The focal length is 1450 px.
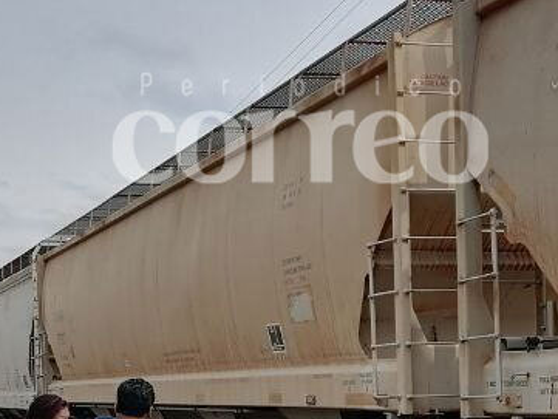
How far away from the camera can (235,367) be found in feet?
49.3

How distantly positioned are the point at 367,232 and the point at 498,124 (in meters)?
2.06

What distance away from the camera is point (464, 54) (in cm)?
1028

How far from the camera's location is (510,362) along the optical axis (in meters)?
9.61

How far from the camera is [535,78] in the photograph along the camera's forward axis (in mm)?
9157

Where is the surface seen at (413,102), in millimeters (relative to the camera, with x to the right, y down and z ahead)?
(1017, -807, 10951)

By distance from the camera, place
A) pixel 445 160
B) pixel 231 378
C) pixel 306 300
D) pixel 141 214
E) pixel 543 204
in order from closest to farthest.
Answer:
pixel 543 204, pixel 445 160, pixel 306 300, pixel 231 378, pixel 141 214

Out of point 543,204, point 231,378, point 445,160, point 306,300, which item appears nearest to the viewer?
point 543,204

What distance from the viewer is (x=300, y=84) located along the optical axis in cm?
1373

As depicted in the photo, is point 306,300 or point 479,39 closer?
point 479,39

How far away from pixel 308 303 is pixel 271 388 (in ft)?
4.70

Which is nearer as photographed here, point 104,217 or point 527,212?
point 527,212

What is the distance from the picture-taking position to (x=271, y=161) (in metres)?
13.9

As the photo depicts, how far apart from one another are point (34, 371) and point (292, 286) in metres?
14.8

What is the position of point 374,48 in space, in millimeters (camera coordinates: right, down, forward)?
(804, -1346, 12113)

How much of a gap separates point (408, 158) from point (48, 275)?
1621 centimetres

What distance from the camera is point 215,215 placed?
15406 mm

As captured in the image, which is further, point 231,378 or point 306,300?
point 231,378

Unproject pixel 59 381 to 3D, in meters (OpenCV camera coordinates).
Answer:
(-3.75, 2.93, 25.15)

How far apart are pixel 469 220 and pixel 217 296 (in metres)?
5.57

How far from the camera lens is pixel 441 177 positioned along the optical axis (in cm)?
1079

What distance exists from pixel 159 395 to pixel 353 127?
669 cm

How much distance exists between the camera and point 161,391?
57.8 feet
